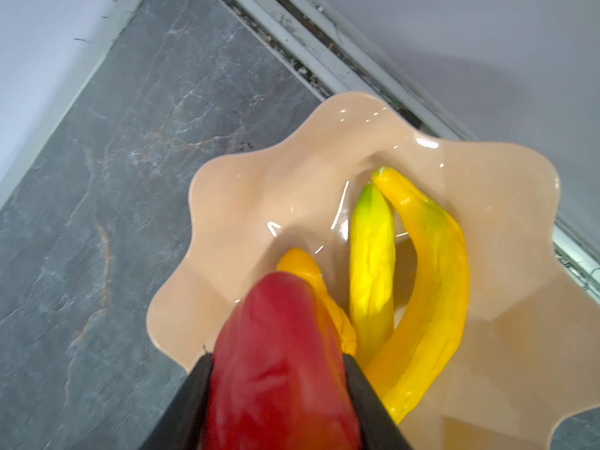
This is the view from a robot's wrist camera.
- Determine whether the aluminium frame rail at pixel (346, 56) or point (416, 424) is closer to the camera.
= point (416, 424)
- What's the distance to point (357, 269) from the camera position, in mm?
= 187
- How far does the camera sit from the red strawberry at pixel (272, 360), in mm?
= 73
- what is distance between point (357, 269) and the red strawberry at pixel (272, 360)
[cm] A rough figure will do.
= 12
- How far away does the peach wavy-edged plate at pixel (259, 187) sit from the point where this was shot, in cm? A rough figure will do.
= 19
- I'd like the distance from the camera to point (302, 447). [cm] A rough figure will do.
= 6
